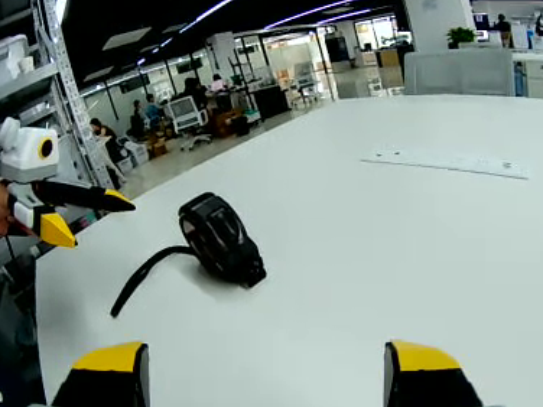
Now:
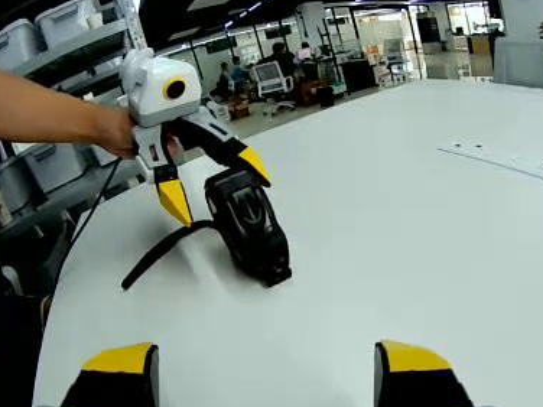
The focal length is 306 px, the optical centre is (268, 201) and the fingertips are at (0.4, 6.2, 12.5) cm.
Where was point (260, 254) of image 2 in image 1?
[238, 262]
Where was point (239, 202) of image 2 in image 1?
[217, 221]
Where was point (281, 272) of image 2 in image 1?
[258, 272]
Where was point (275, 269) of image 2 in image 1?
[252, 271]
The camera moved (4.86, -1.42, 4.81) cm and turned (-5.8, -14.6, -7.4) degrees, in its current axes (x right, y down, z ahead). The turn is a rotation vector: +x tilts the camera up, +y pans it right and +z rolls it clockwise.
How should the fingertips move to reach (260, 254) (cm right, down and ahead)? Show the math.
Match in image 1: (238, 262)
Lens distortion: small
With the camera's turn undone = (238, 262) rotated by (5.8, 14.6, 7.4) degrees = (311, 231)
Shift in x = 311 - 260 = 51 px
Pixels from centre = 311 - 268 = 43 px
Depth = (focal length × move right - pixels from centre × move ahead) / shift = (306 × 4.86 - 43 × 4.81) / 51 = (1487.16 - 206.83) / 51 = 1280.33 / 51 = 25.1 cm
Right of the camera = (x - centre x) × depth / focal length = (260 - 268) × 25.1 / 306 = -0.7 cm
Down from the camera = (y - centre y) × depth / focal length = (254 - 201) × 25.1 / 306 = 4.3 cm
Offset = (right, down, depth) - fingertips = (-0.7, 4.3, 25.1) - (0.4, 6.2, 12.5) = (-1.1, -1.9, 12.6) cm
Between the fingers? no
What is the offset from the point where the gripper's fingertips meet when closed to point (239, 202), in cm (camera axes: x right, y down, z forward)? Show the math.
Match in image 1: (217, 221)
Lens distortion: small
With the camera's turn undone = (217, 221) rotated by (5.8, 14.6, 7.4) degrees = (295, 188)
Shift in x = 295 - 239 = 56 px
Pixels from centre = 295 - 268 = 27 px
Depth = (focal length × move right - pixels from centre × move ahead) / shift = (306 × 4.86 - 27 × 4.81) / 56 = (1487.16 - 129.87) / 56 = 1357.29 / 56 = 24.2 cm
Right of the camera = (x - centre x) × depth / focal length = (239 - 268) × 24.2 / 306 = -2.3 cm
Down from the camera = (y - centre y) × depth / focal length = (202 - 201) × 24.2 / 306 = 0.1 cm
Offset = (right, down, depth) - fingertips = (-2.3, 0.1, 24.2) - (0.4, 6.2, 12.5) = (-2.7, -6.1, 11.7) cm
Between the fingers? no
